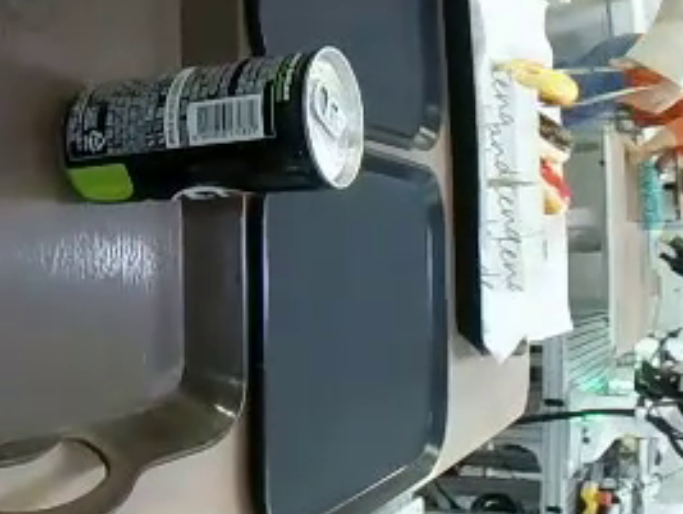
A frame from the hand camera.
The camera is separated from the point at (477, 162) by 89.3 centimetres.
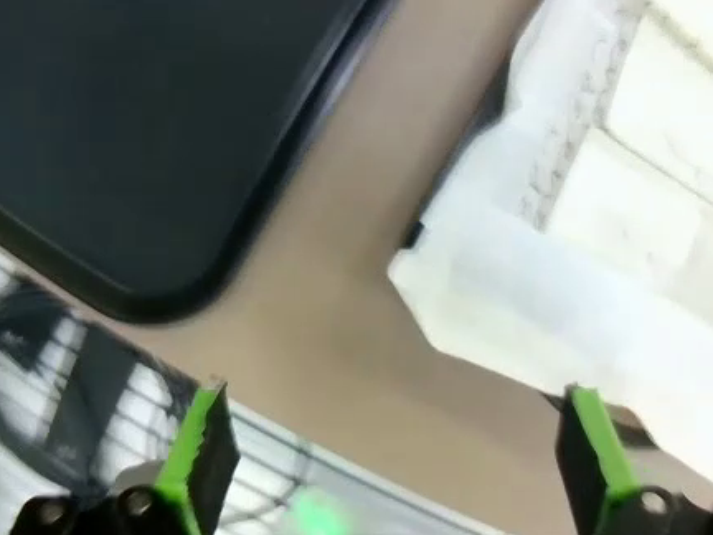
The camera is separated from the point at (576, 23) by 25.1 centimetres.
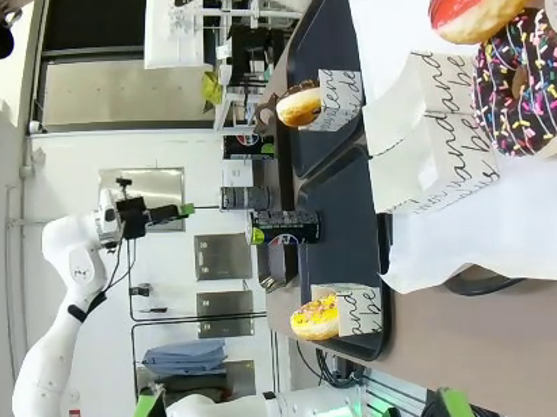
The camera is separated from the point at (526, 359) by 31.6 centimetres.
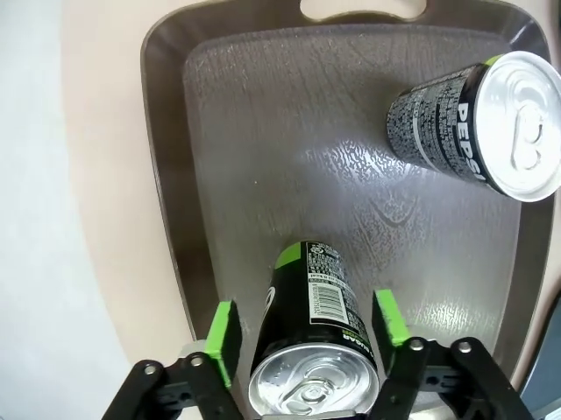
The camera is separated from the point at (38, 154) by 21.1 centimetres.
